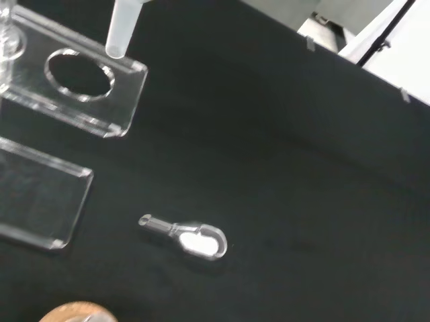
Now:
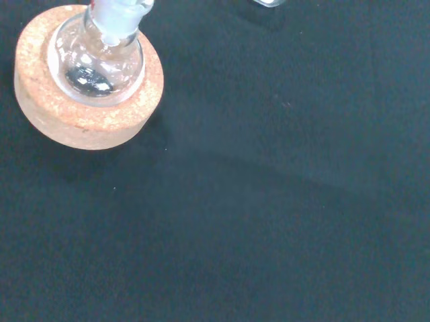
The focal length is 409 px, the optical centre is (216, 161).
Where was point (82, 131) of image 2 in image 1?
out of view
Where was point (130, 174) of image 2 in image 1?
out of view
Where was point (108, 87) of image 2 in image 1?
out of view
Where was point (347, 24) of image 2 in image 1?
[273, 260]
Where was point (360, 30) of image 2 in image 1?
[284, 264]
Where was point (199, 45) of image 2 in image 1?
[155, 303]
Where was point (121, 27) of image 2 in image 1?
out of view
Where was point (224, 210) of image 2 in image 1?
out of view
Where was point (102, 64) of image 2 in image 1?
out of view
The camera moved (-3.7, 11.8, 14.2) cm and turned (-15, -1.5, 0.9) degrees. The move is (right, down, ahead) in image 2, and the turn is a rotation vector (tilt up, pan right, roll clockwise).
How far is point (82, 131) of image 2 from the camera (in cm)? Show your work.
Match in image 1: out of view, so can't triangulate
Depth by eye ≈ 21.5 cm
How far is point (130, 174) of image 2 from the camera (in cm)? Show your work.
Match in image 1: out of view, so can't triangulate
Depth by eye ≈ 24.5 cm
